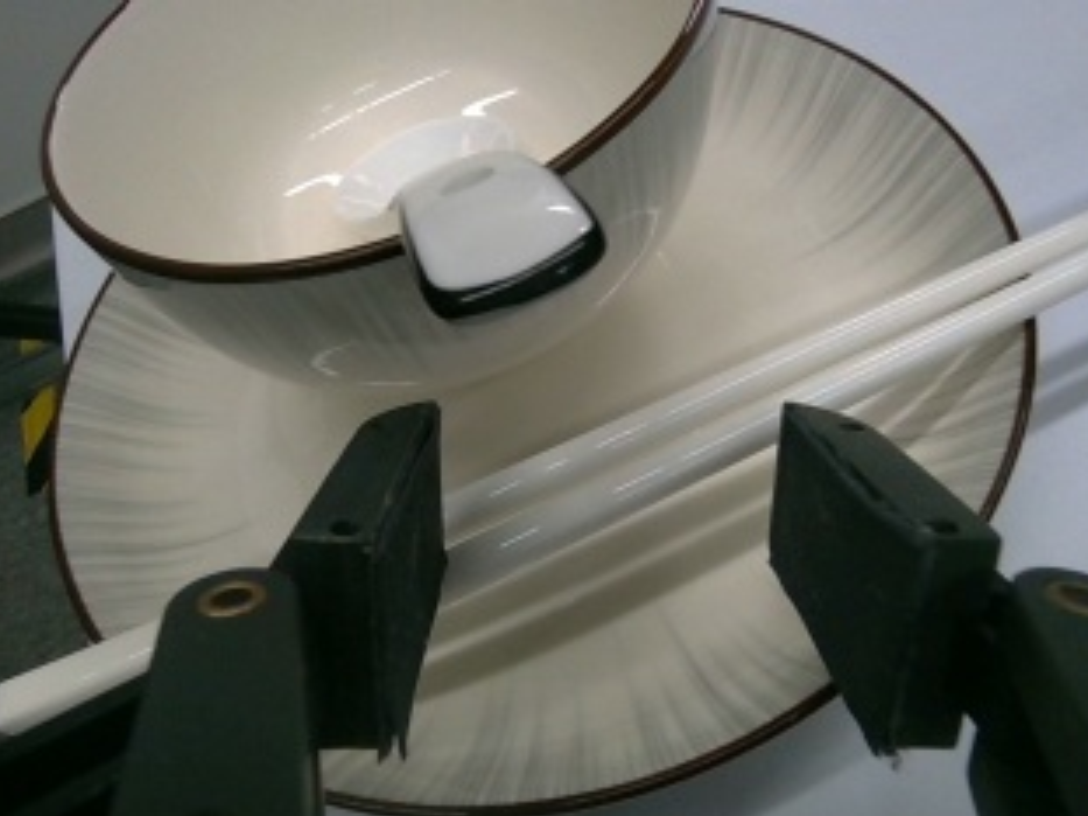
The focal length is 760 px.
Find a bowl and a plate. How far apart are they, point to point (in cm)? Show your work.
Bowl: pixel (257, 117), depth ≈ 16.2 cm
Plate: pixel (620, 667), depth ≈ 12.3 cm
Gap across the image ≈ 12.8 cm
Depth gap = 16.2 - 12.3 = 3.9 cm
Total distance = √(gap across the image² + depth gap²) = √(12.8² + 3.9²) = 13.4 cm
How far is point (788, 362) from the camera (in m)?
0.10
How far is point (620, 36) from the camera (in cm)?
14.9
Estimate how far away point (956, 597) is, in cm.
6.6
